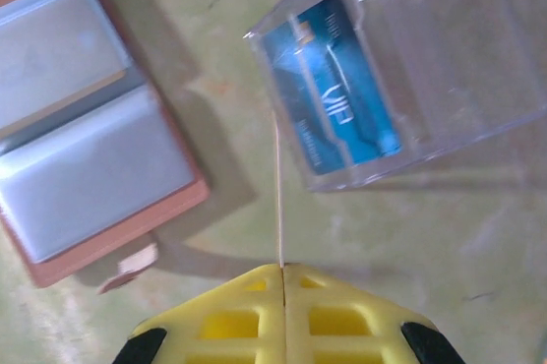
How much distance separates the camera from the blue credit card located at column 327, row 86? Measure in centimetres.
20.2 cm.

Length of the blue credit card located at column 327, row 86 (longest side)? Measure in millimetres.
84 mm.

